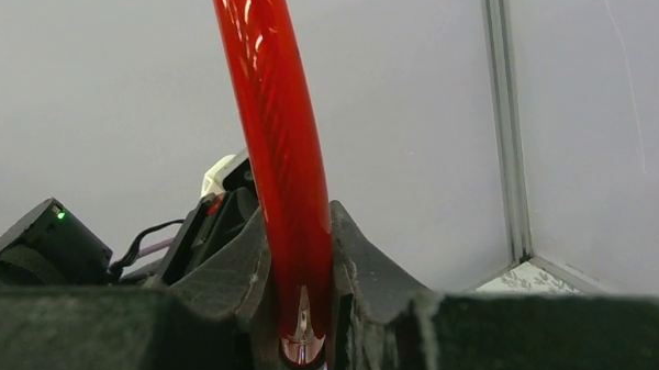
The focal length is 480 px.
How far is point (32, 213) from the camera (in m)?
0.29
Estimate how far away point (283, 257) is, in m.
0.09
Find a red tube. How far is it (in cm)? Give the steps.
Position in the image: (258, 36)
Edge pixels: (240, 114), (309, 100)
Size in the image = sqrt((309 - 240)**2 + (114 - 100)**2) = 70 px
True size ~ 1.3 cm
Distance = focal length * true size / size in the image = 480 * 1.3 / 70 = 8.9 cm
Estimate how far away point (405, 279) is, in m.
0.09
